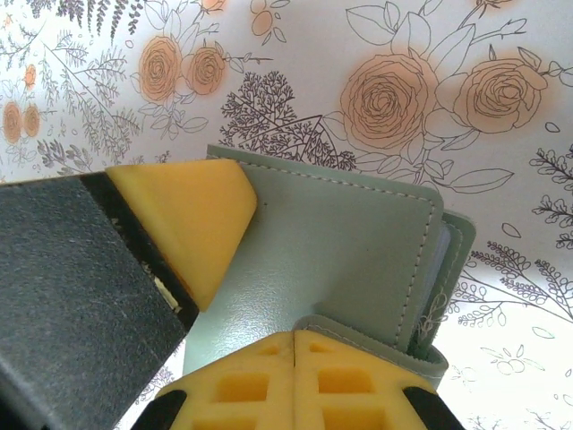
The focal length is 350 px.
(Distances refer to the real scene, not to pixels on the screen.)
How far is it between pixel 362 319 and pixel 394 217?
0.093 ft

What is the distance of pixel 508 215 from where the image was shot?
0.124m

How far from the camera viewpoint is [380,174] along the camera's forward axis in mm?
148

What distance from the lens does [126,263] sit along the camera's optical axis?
65mm

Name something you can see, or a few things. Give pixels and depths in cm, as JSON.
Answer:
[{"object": "card holder", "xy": [349, 243], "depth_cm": 9.1}]

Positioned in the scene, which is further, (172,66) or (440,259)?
(172,66)

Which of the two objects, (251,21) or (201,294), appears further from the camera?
(251,21)

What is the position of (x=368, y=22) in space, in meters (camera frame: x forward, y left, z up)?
(0.146, -0.033, 0.081)

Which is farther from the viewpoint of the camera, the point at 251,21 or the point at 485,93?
the point at 251,21

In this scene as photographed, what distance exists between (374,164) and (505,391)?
0.099 metres

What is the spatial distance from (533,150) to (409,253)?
7.1cm

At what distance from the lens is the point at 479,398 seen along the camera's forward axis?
0.434ft

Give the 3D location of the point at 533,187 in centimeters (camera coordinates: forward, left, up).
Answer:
(12.0, -8.4, 0.9)

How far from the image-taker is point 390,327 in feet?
0.295

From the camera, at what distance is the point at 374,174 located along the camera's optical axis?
0.149 m

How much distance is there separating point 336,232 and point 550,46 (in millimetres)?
98

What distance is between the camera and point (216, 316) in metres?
0.106

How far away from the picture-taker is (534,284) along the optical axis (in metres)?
0.121
